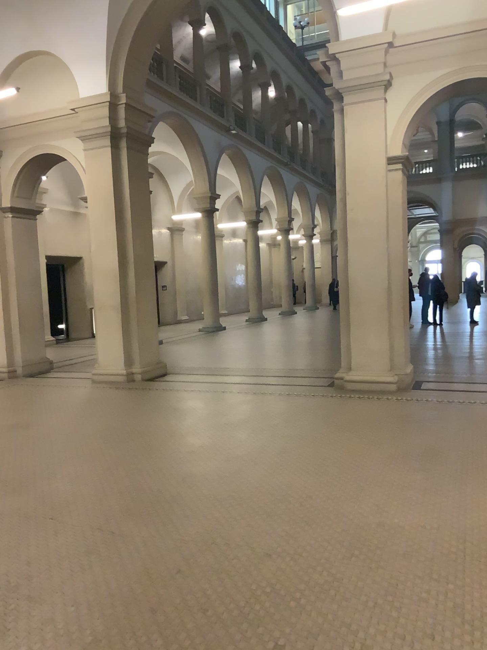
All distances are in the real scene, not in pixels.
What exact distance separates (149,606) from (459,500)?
2215 millimetres

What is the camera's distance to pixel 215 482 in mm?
4199

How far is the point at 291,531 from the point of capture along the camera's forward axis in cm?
335

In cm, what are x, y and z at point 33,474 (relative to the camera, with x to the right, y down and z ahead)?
(-176, 132, 452)

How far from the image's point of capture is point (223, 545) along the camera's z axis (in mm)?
3188

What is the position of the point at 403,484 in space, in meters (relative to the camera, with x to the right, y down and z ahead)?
(1.20, 1.24, 4.00)

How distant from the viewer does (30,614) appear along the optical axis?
2600mm

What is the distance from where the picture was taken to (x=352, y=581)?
277 cm

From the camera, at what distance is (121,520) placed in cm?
360

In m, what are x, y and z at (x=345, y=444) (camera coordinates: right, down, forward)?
(0.95, 1.17, 4.98)

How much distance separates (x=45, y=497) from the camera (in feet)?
13.3

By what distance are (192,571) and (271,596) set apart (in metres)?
0.49

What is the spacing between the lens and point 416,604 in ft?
8.43

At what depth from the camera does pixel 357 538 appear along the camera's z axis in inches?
127
